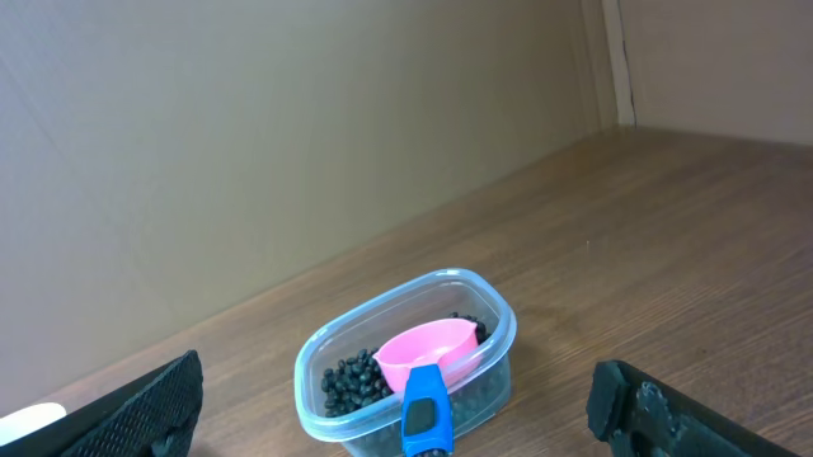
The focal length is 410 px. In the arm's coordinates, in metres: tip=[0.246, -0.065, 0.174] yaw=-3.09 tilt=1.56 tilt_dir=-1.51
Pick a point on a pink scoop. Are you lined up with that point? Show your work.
Pink scoop: at (441, 340)
Going straight down, the gripper lands: below the image
Offset right in the image ~ -0.020 m
Offset up in the image ~ 0.157 m
Image right, in the arm's axes = (cos(yaw), sin(yaw)) = (cos(-3.09), sin(-3.09)) = (-0.999, -0.052)
Image up, in the arm's axes = (-sin(yaw), cos(yaw)) = (0.052, -0.999)
Move = offset right * image right + offset up * image up = -0.020 * (-0.999, -0.052) + 0.157 * (0.052, -0.999) = (0.028, -0.156) m
Goal = tip + move = (0.246, -0.065) + (0.028, -0.156) = (0.274, -0.221) m
Length of the move = sqrt(0.028**2 + (-0.156)**2) = 0.158 m
Lined up (within 0.02 m)? 0.158 >= 0.02, so no
